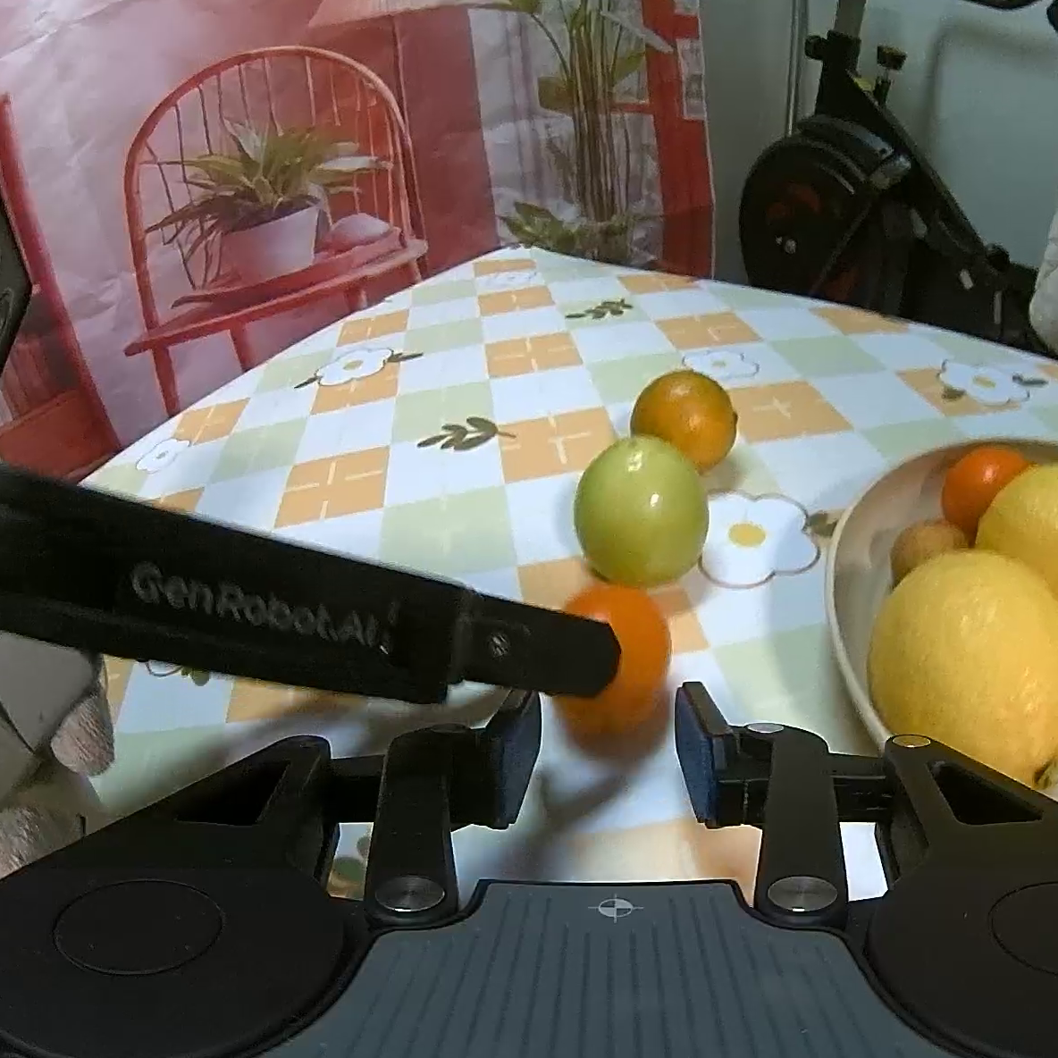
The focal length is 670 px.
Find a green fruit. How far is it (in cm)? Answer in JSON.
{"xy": [640, 504], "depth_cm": 21.0}
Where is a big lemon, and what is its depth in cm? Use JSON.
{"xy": [973, 661], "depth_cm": 13.2}
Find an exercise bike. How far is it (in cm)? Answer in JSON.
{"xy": [849, 214], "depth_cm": 104.6}
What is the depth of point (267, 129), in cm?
67.4
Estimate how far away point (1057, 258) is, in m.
0.597
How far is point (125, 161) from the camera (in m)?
0.590
